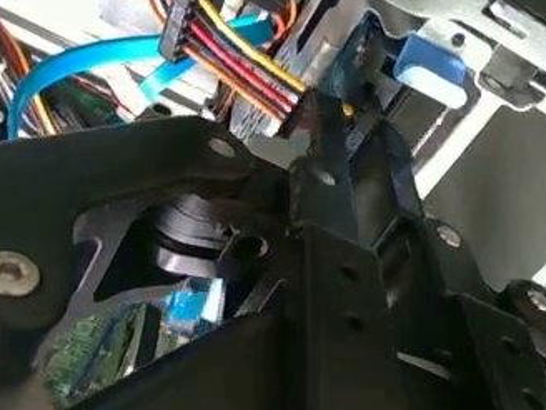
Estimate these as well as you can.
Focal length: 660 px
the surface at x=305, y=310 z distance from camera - 0.081 metres.
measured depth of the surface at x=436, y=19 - 0.138 metres.
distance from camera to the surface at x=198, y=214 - 0.105 metres.
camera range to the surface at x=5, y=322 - 0.067 metres.
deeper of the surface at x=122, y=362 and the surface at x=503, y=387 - The surface at x=122, y=362.
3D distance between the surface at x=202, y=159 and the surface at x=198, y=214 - 0.009 metres.
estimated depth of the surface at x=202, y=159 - 0.106 metres.
